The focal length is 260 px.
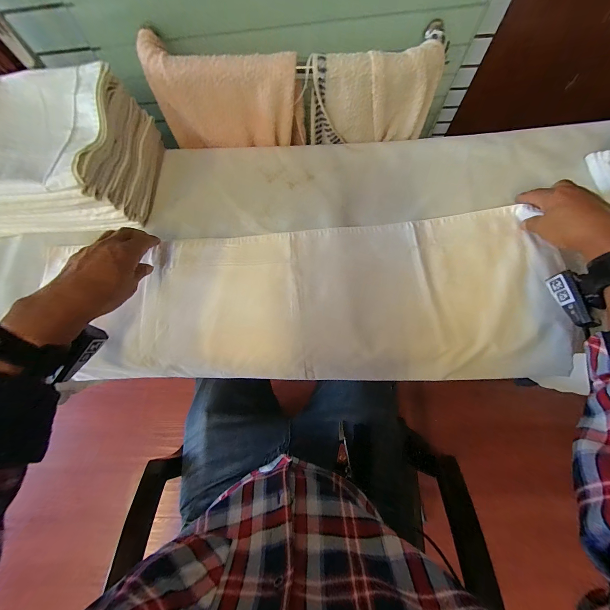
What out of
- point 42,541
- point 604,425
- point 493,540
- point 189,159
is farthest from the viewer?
point 42,541

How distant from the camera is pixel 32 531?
90.8cm

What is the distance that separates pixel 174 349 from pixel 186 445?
27.3 centimetres

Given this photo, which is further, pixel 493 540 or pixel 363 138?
pixel 493 540

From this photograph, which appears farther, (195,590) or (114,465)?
(114,465)

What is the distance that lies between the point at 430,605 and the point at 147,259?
51.8cm

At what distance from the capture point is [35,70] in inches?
15.68

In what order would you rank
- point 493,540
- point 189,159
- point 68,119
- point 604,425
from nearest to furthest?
point 604,425 → point 68,119 → point 189,159 → point 493,540

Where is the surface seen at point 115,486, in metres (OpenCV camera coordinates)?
(-0.760, 0.726, 1.045)

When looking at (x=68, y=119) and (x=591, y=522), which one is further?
(x=68, y=119)

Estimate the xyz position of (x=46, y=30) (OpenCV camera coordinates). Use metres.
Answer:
(-0.385, -0.408, 0.382)

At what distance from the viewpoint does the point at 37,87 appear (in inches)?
15.61

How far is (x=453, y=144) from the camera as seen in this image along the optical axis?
18.99 inches

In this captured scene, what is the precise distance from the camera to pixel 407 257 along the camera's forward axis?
0.423 metres

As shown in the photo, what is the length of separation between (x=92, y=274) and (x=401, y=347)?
0.408m

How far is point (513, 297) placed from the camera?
39.1 centimetres

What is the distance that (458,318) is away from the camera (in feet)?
1.280

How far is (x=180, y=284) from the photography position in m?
0.408

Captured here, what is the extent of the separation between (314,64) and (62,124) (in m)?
0.374

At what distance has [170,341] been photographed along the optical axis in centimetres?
38.5

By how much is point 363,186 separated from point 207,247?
291 millimetres

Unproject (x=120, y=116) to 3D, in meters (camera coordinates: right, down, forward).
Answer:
(-0.290, -0.296, 0.405)

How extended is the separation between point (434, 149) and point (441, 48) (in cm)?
14.3
